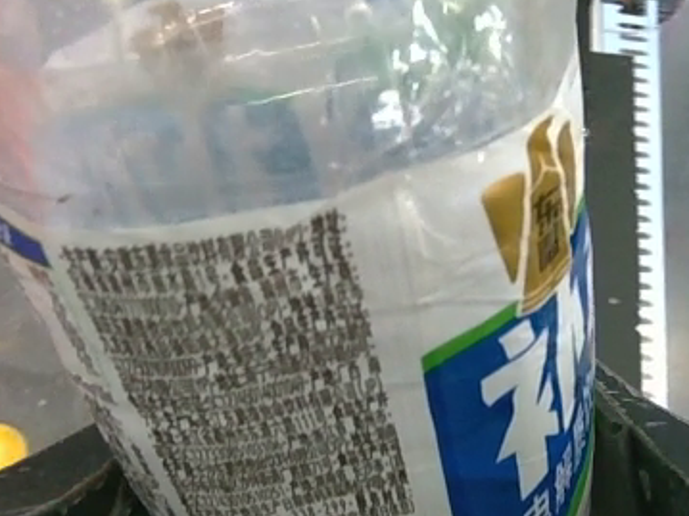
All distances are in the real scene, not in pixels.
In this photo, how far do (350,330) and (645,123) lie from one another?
1.499ft

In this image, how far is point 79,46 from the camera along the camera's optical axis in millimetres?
71

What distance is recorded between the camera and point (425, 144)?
0.068 meters

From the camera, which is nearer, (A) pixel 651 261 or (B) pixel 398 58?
(B) pixel 398 58

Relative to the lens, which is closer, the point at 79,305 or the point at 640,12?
the point at 79,305

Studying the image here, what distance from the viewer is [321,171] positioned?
6.8 cm

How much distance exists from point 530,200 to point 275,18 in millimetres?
29

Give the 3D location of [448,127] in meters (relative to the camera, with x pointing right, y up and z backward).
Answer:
(0.010, 0.012, -0.069)

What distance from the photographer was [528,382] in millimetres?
77

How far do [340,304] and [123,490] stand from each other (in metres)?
0.039

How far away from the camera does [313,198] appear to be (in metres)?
0.068

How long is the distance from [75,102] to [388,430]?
0.043 metres

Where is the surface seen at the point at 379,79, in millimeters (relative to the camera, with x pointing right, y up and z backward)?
(3, 16, -69)

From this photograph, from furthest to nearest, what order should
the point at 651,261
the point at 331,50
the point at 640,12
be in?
the point at 640,12, the point at 651,261, the point at 331,50

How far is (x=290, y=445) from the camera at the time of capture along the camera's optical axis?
75 millimetres

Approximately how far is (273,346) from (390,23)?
1.25 inches

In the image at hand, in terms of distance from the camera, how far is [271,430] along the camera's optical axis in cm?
7.4

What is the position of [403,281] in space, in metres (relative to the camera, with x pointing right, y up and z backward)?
(0.006, -0.002, -0.069)

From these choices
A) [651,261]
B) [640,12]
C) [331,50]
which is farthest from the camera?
[640,12]

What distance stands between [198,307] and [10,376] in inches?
15.85

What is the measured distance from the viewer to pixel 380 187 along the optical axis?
6.8 cm

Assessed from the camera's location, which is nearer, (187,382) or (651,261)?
(187,382)

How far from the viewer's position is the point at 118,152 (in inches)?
2.74
